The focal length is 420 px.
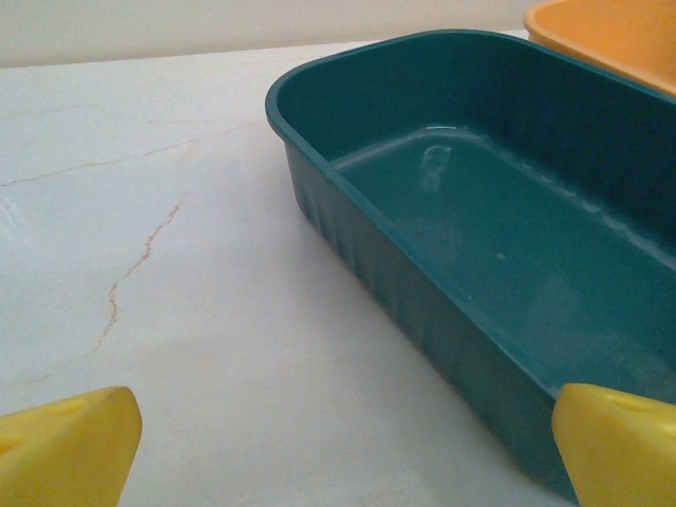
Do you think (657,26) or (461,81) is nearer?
(461,81)

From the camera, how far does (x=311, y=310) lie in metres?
0.192

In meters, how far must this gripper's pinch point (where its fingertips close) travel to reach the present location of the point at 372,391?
0.075

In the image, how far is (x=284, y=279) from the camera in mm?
204

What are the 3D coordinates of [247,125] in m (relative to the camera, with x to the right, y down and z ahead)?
(-0.066, -0.093, 0.302)

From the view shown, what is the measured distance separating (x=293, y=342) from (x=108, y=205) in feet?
0.489

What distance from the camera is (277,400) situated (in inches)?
6.41

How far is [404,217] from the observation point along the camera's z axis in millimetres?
229

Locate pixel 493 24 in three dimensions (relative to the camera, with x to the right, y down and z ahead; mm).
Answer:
(161, -237, 428)

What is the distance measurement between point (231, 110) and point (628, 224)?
0.894 feet

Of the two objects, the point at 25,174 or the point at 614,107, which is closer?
the point at 614,107

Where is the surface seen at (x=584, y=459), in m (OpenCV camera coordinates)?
(0.050, 0.042, 0.084)

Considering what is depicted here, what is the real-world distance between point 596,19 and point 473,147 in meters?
0.157

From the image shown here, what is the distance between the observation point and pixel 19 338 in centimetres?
18.3

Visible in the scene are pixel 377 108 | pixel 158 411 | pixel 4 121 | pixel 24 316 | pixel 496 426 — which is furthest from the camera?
pixel 4 121

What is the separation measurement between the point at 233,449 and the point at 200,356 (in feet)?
0.141

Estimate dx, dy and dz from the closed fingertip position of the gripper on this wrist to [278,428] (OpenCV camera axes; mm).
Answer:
(-24, 31, 62)

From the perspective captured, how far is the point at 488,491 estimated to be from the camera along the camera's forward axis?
14.0cm

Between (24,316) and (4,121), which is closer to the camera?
(24,316)

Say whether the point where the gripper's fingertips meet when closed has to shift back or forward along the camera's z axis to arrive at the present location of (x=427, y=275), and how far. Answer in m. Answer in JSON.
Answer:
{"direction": "forward", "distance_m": 0.027}

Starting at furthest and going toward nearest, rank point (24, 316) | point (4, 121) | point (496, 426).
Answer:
point (4, 121), point (24, 316), point (496, 426)

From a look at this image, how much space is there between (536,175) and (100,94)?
0.338 metres

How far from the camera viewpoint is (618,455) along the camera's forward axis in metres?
0.074

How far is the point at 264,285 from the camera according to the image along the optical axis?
20.2 cm

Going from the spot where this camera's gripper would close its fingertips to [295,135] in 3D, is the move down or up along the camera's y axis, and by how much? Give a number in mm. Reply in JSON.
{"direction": "up", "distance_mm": 83}

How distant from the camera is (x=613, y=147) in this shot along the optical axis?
21.3cm

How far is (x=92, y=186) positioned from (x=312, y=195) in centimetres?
15.4
